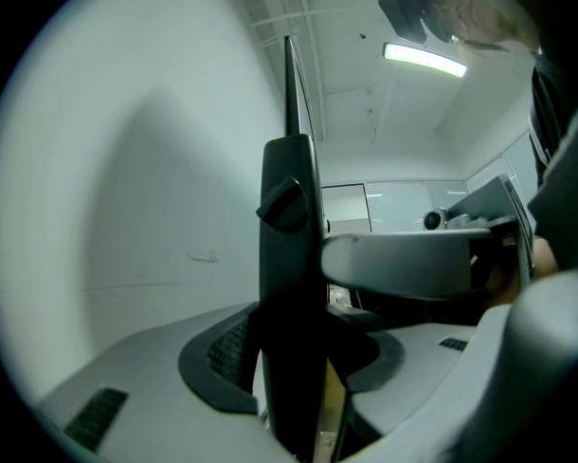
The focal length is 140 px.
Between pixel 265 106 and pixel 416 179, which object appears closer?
pixel 265 106

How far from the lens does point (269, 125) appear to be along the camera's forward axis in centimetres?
103.7

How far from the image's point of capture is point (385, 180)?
6.530 ft

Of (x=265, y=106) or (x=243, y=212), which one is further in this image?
(x=265, y=106)

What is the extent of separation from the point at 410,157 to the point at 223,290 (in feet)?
10.55

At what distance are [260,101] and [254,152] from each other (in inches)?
20.81

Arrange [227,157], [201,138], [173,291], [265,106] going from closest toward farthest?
[173,291], [201,138], [227,157], [265,106]

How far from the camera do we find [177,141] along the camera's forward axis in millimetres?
289

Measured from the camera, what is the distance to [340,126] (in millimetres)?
2128

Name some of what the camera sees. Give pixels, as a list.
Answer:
- black knob [281,203]

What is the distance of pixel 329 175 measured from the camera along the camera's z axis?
88.54 inches

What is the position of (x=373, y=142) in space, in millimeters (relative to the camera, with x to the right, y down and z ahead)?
(1534, -1619, 2131)

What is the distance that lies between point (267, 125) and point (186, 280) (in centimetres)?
118.9

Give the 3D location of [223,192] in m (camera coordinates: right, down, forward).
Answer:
(-0.235, -0.140, 0.477)

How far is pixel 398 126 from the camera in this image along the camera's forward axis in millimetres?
1926

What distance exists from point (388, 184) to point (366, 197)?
0.46 m

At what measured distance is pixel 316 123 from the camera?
6.767ft

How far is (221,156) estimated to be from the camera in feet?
1.57
